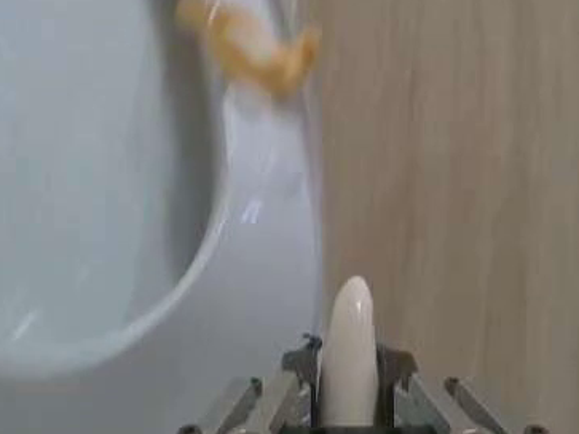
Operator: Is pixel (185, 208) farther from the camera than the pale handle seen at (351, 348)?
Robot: Yes.
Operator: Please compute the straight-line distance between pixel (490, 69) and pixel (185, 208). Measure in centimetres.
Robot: 44 cm.
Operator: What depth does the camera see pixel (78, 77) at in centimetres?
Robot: 33 cm.
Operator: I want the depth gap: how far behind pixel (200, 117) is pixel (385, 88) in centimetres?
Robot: 36 cm.
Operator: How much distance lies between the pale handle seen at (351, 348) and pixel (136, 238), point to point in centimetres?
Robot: 19 cm.
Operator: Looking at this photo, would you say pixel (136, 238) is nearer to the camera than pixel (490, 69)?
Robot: Yes.
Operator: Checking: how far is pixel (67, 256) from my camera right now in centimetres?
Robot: 31 cm.
